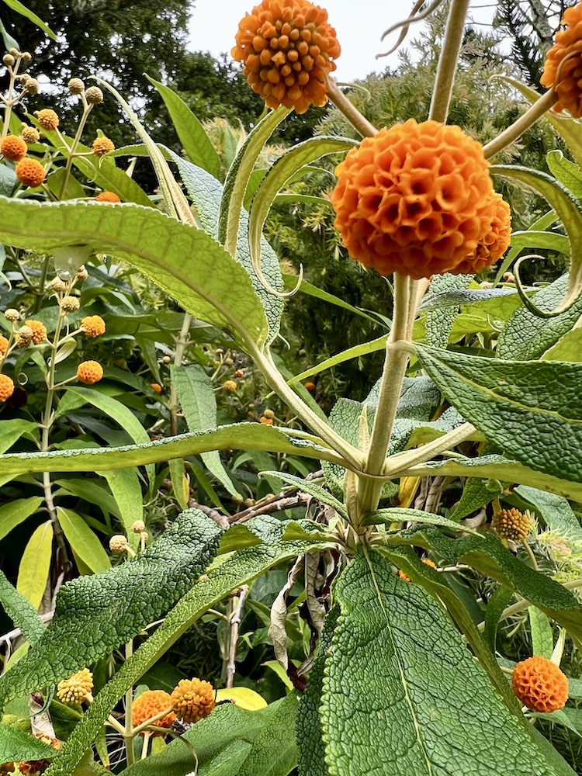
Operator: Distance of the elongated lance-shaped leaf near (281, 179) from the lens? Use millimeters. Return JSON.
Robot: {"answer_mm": 123}
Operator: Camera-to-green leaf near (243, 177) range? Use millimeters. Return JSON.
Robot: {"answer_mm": 117}
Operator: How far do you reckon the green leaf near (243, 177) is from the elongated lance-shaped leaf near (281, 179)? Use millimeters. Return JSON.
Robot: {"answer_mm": 8}
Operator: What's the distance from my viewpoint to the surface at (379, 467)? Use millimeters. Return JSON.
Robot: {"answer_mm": 119}
